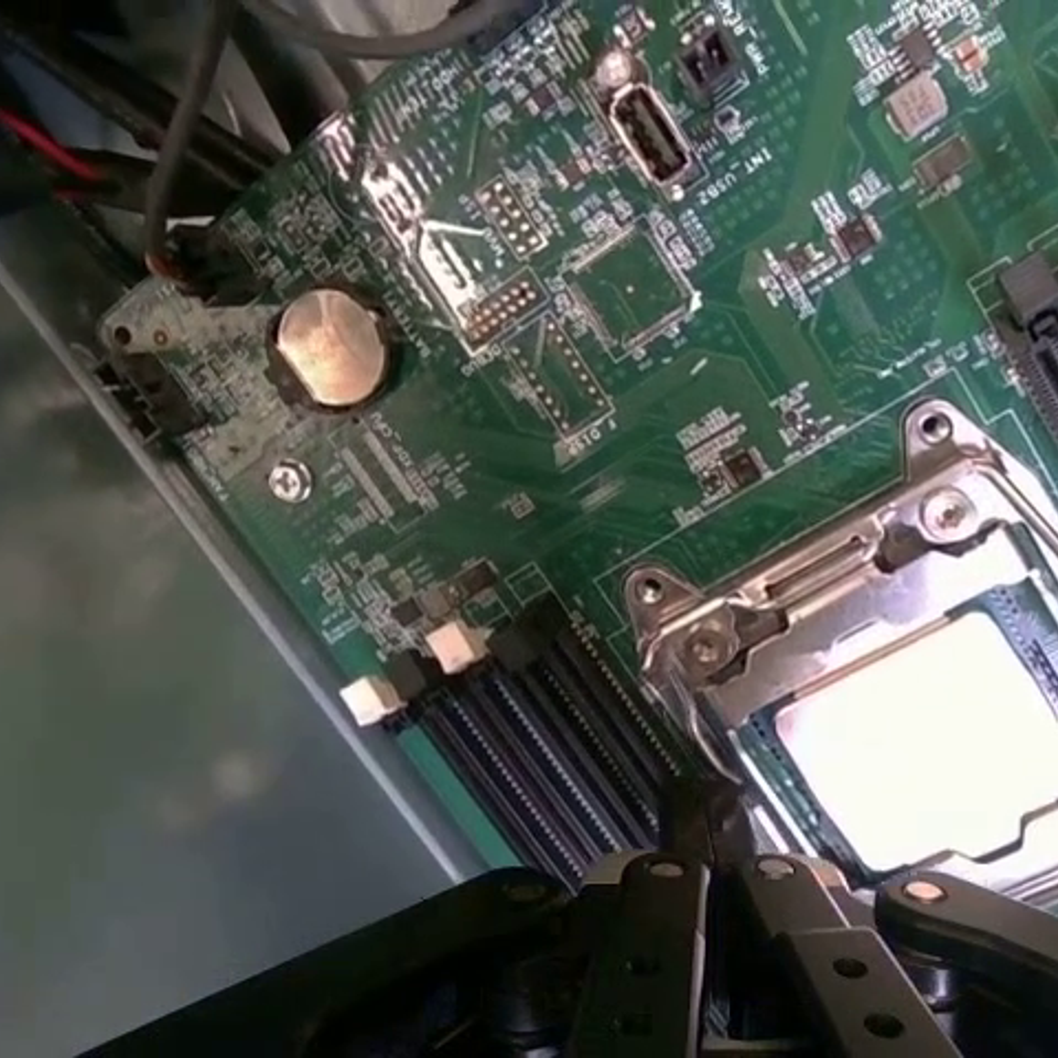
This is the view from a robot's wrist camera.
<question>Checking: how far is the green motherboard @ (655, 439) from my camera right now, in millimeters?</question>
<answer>Looks like 150mm.</answer>
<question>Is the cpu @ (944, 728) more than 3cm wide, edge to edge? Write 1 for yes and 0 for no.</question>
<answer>1</answer>
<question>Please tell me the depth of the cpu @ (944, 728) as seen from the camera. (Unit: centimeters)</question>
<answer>Estimated at 14.9cm.</answer>
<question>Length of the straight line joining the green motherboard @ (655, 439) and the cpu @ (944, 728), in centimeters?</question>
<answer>Close to 7.0cm.</answer>
